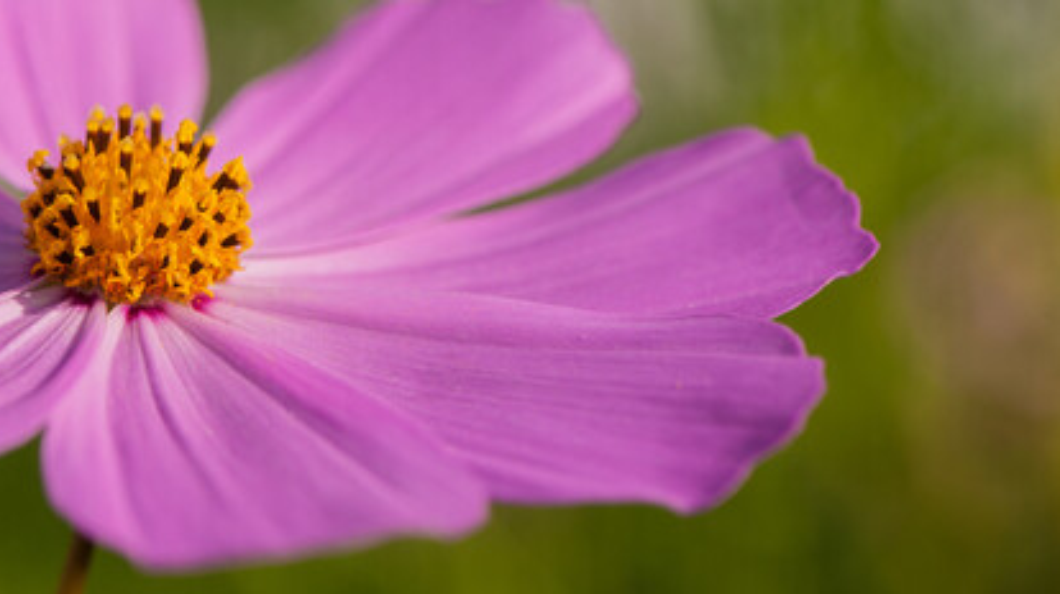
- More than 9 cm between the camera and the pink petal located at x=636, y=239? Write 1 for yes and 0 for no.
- 1
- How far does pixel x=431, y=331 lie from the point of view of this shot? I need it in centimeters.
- 13.8 cm
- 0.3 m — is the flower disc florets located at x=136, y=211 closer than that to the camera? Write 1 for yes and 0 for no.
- 1
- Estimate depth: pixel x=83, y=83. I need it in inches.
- 6.5 in
